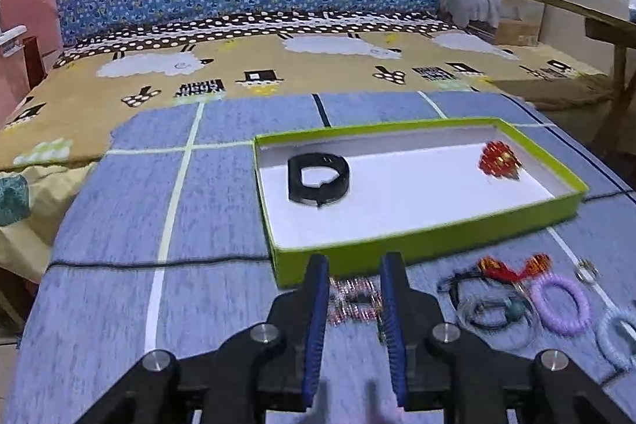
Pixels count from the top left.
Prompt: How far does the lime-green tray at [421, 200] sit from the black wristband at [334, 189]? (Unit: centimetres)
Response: 7.6

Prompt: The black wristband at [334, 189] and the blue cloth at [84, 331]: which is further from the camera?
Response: black wristband

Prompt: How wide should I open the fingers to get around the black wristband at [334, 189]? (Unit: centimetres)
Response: 5.0

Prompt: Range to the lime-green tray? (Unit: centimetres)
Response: 30.4

